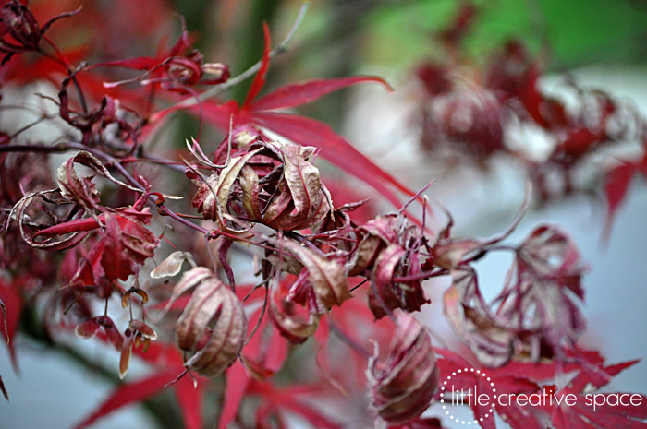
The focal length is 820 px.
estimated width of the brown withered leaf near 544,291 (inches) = 0.9
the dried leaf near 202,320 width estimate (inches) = 0.6
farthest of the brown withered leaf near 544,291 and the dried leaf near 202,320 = brown withered leaf
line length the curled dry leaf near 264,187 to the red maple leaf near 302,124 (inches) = 1.7
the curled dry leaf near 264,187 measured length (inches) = 1.3
